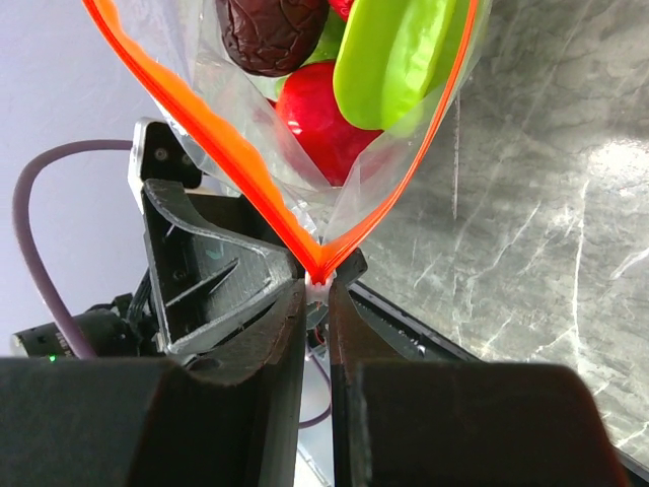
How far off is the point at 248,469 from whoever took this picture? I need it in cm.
roughly 6.6 cm

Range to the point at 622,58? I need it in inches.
roughly 6.2 in

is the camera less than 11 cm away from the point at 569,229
no

